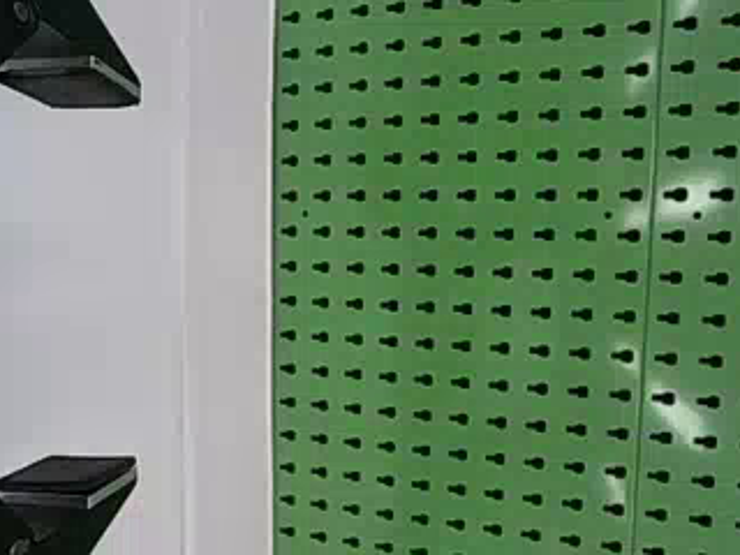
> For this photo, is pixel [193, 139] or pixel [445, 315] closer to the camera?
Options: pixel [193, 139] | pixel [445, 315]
pixel [193, 139]
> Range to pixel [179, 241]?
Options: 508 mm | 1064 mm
508 mm
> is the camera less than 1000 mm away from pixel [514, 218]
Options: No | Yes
Yes
